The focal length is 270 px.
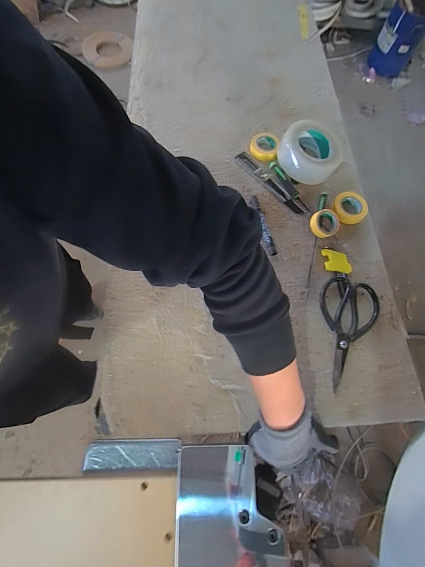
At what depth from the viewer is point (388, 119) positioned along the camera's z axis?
74.20 inches

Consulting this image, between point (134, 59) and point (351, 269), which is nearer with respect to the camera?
point (351, 269)

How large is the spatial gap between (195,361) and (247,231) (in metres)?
0.26

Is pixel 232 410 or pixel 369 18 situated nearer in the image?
pixel 232 410

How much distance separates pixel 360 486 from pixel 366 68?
8.708 feet

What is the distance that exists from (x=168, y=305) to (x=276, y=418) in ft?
0.80

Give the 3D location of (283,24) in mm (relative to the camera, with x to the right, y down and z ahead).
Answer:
(202, -740, 787)

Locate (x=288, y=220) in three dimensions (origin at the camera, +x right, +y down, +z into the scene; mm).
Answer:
(152, -126, 546)

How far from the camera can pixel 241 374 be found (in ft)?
1.41

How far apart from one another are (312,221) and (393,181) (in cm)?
184.0

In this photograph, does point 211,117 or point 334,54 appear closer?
point 211,117

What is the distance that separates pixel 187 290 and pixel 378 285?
34.7 centimetres

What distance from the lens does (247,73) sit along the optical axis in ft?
2.31

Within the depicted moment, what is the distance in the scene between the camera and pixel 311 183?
0.57 meters

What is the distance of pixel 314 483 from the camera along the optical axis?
3.631 feet

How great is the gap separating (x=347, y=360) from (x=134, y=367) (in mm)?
340

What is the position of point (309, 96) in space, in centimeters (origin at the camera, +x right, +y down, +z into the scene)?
(24.2, -46.6, 68.7)

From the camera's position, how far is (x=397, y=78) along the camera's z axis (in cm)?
200.4

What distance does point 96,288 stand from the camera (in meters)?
1.40

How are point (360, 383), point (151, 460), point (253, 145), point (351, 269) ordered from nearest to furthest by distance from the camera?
point (151, 460) → point (360, 383) → point (351, 269) → point (253, 145)

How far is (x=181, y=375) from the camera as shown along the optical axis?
0.43 meters

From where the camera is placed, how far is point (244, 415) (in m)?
0.41

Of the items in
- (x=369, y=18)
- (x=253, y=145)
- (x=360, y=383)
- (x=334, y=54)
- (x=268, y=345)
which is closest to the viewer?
(x=268, y=345)
